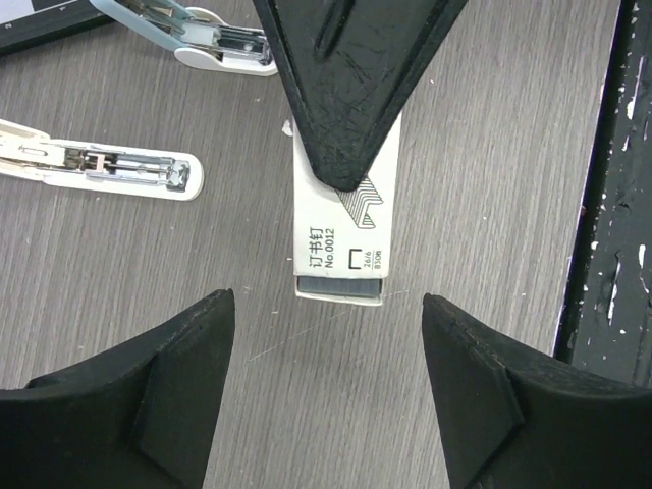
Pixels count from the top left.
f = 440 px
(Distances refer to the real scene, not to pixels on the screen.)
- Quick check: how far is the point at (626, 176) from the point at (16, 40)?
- Roughly 38.7 centimeters.
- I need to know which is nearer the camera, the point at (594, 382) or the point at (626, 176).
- The point at (594, 382) is nearer.
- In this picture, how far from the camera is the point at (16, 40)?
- I'd say 27.1 centimeters.
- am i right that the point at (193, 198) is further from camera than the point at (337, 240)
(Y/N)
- Y.
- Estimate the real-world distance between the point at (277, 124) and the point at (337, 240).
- About 17.2 centimeters apart.
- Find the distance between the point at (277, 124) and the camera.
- Depth: 28.3 centimeters.
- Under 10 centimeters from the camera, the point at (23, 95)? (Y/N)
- N.
